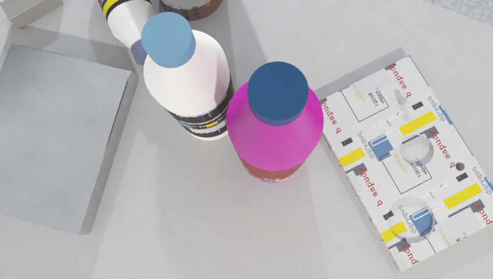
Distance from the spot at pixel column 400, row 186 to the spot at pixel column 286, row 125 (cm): 20.6
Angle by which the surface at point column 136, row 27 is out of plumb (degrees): 64
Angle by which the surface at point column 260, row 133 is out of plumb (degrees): 25
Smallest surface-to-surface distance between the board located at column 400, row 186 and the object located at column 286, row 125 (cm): 2.2
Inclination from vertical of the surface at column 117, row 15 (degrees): 67
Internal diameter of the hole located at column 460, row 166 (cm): 0.9
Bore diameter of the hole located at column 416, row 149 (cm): 3.2
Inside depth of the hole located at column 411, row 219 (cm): 0.4
